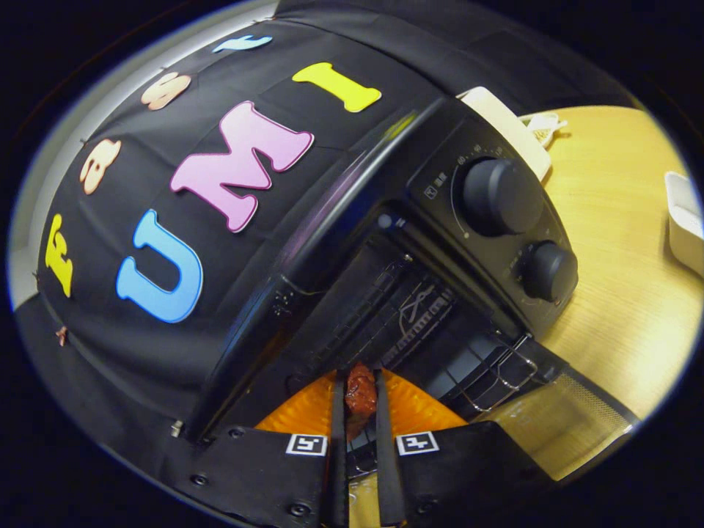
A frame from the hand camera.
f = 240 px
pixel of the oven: (350, 242)
